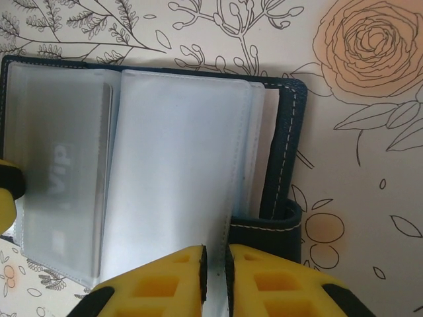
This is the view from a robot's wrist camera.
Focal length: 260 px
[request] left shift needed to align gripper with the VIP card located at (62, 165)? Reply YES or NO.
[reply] YES
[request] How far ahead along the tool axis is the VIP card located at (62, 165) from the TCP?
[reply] ~36 mm
